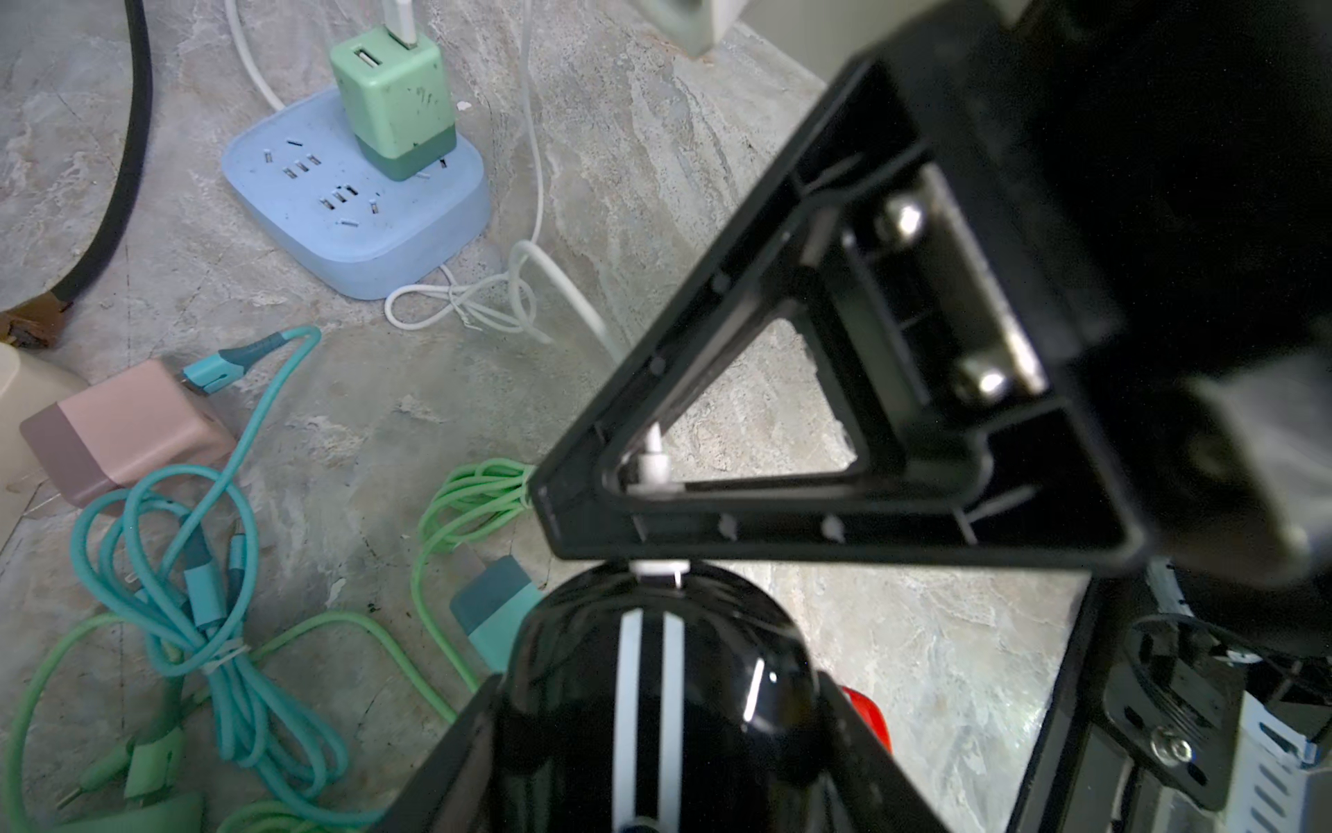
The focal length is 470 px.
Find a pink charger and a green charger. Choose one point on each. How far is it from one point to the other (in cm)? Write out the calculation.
Pink charger: at (130, 426), depth ≈ 17.7 cm
Green charger: at (393, 108), depth ≈ 20.3 cm
Offset across the image ≈ 15.5 cm
Depth offset = 20.3 - 17.7 = 2.6 cm
Distance = sqrt(offset across the image^2 + depth offset^2) = sqrt(15.5^2 + 2.6^2) = 15.7 cm
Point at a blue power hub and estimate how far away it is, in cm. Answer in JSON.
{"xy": [345, 216], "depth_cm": 21.9}
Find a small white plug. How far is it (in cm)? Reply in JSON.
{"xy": [654, 464], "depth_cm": 8.2}
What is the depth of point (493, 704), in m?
0.073
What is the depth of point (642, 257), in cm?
27.7
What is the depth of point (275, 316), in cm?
22.7
